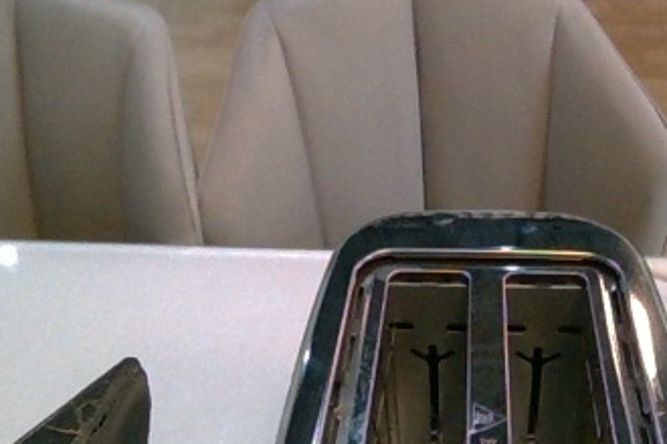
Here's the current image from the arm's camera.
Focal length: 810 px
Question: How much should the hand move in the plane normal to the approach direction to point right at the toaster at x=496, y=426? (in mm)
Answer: Right by 22 millimetres, down by 146 millimetres.

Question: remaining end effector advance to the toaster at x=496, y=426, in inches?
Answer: 5.5 inches.

